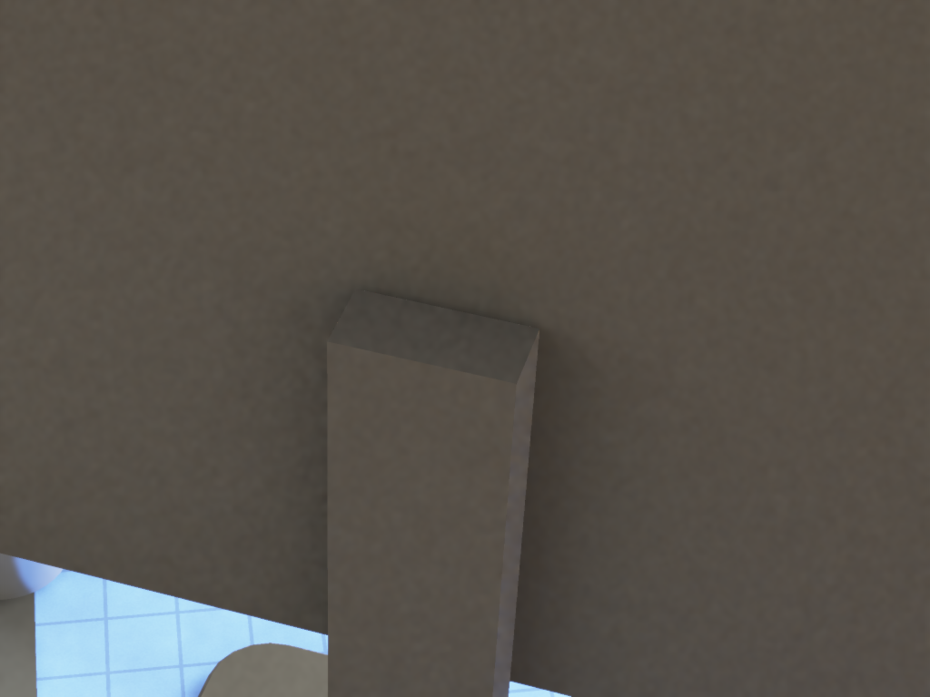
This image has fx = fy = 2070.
Depth estimate for the spot at pixel (420,231), please. (Unit: centimetres) Round it. Reply in plain English.
Its depth is about 58 centimeters.

Is the spot at pixel (375,341) less than 100 centimeters away from where the picture was taken? (Y/N)
Y

Can you tell how far the spot at pixel (540,692) is from the camera? (Unit: centimetres) Round it. Reply in plain English.
I'd estimate 85 centimeters.

What is the distance between the camera and the spot at pixel (56,488)? (Unit: centimetres) Round it. Reply in plain English.
The spot at pixel (56,488) sits about 69 centimeters away.

